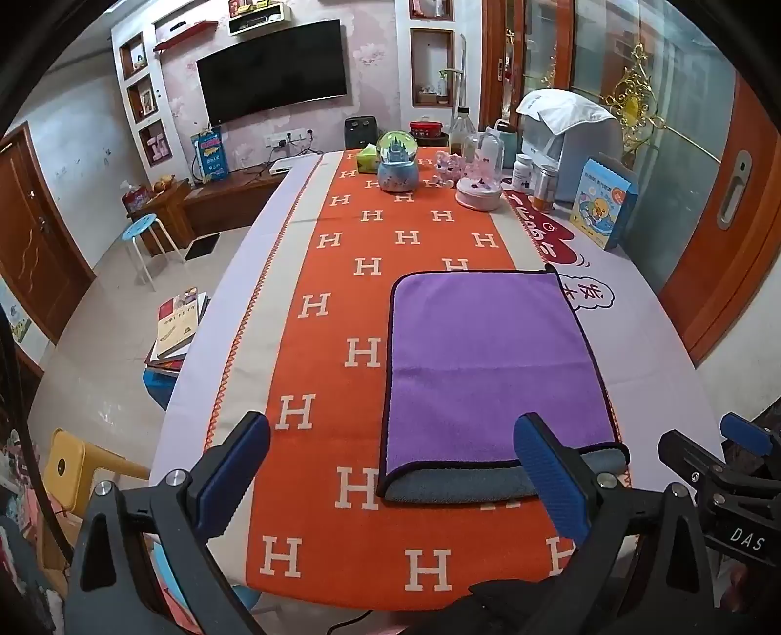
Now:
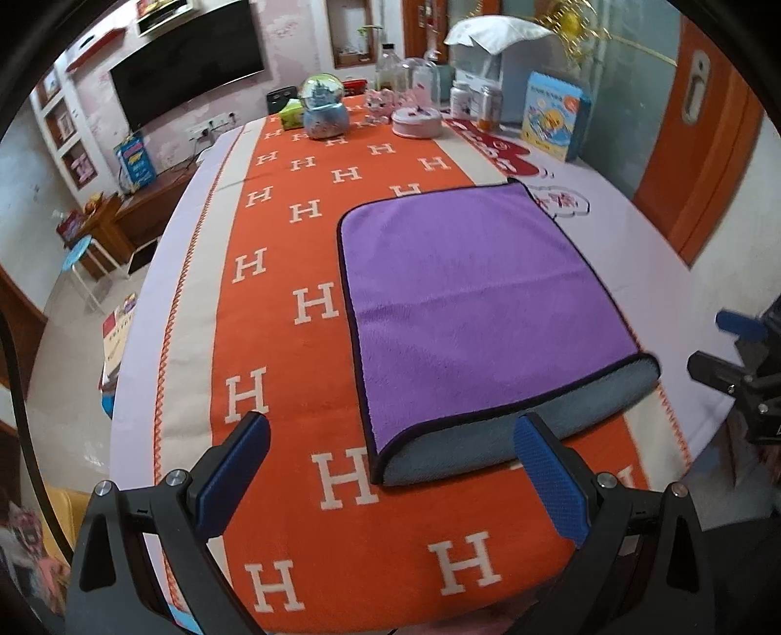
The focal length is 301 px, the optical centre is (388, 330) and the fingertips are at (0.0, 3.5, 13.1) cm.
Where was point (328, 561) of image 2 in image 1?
[329, 545]
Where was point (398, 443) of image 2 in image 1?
[401, 471]
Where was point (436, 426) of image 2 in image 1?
[432, 465]
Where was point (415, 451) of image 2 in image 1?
[413, 479]
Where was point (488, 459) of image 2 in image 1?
[467, 497]
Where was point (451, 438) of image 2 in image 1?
[442, 476]
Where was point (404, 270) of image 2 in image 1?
[438, 340]
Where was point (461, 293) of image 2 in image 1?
[478, 367]
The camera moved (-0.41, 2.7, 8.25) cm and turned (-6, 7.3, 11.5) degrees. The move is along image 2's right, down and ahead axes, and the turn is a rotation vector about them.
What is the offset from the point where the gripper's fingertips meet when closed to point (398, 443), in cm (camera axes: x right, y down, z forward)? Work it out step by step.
In image 1: (401, 471)
Lens distortion: too large to triangulate
Depth: about 19.5 cm
Right of the camera: about 0.6 cm
Down from the camera: about 7.7 cm
Offset = (right, down, depth) - fingertips = (0.6, 7.7, 19.5) - (0.0, 3.5, 13.1) = (0.6, 4.2, 6.4) cm
Between the fingers? no
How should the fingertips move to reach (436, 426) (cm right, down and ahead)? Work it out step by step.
In image 1: (432, 465)
Lens distortion: too large to triangulate
Depth: about 20.5 cm
Right of the camera: about 3.4 cm
Down from the camera: about 6.8 cm
Offset = (right, down, depth) - fingertips = (3.4, 6.8, 20.5) - (0.0, 3.5, 13.1) = (3.4, 3.3, 7.4) cm
Between the fingers? no
